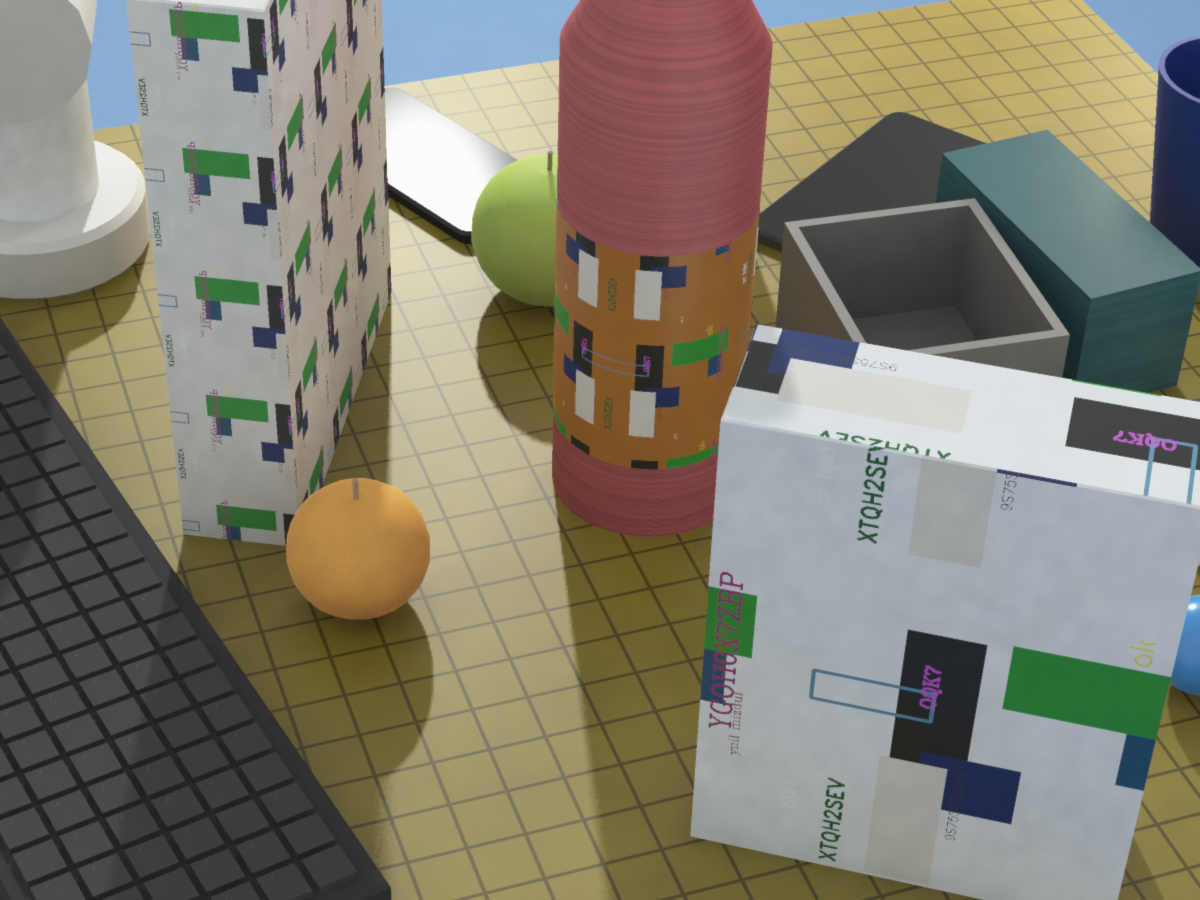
How far into the scene is the surface at (131,643), counting from the camera?
[A] 103 centimetres
[B] 159 centimetres
[C] 381 centimetres
[D] 246 centimetres
Answer: A
camera to the block at (1084,258) distance pls
[A] 118 centimetres
[B] 443 centimetres
[C] 859 centimetres
[D] 228 centimetres
Answer: A
Is it the surface at (374,24) or the surface at (455,169) that's closer to the camera?
[A] the surface at (455,169)
[B] the surface at (374,24)
Answer: B
closer one? the surface at (930,260) / the surface at (243,154)
[A] the surface at (930,260)
[B] the surface at (243,154)
Answer: B
Kindly provide the distance between the surface at (853,884) and the surface at (455,169).
[A] 103 centimetres
[B] 53 centimetres
Answer: B
Need depth of the surface at (853,884) from the camera.
[A] 96 centimetres
[B] 59 centimetres
Answer: A
